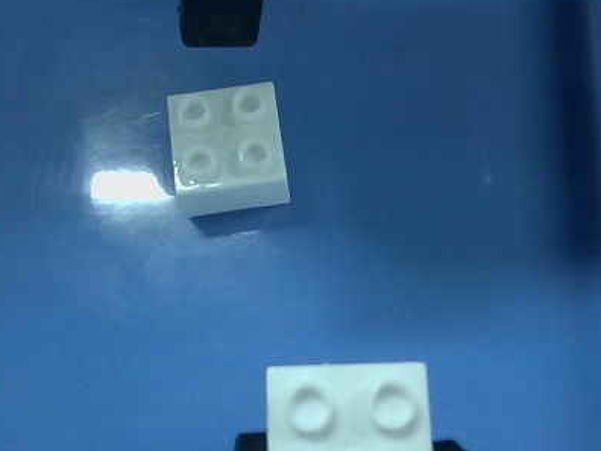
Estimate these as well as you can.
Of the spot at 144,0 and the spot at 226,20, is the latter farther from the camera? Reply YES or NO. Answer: NO.
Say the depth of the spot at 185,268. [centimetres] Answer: Close to 21.0 centimeters.
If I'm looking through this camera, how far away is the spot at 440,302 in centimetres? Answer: Estimated at 20.4 centimeters.
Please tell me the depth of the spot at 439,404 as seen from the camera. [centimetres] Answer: It's 19.6 centimeters away.
